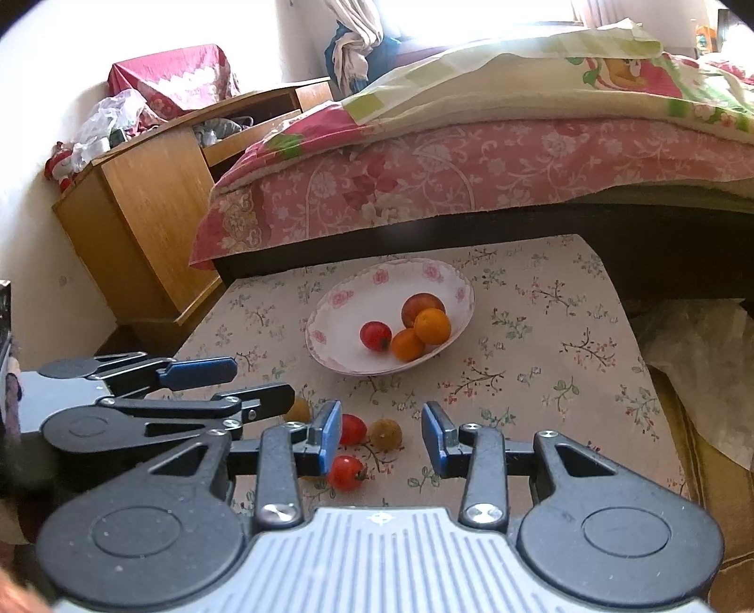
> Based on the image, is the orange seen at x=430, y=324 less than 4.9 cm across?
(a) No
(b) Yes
(b)
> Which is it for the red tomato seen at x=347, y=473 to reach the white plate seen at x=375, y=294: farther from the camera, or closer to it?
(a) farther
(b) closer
(a)
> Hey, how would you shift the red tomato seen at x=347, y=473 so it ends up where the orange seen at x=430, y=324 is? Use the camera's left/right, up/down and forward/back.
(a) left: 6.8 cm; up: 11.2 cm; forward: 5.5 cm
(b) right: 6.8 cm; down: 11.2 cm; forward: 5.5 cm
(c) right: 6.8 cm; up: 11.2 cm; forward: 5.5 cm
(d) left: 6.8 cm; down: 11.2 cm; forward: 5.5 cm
(c)
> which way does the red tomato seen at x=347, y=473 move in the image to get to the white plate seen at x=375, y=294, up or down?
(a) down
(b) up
(b)
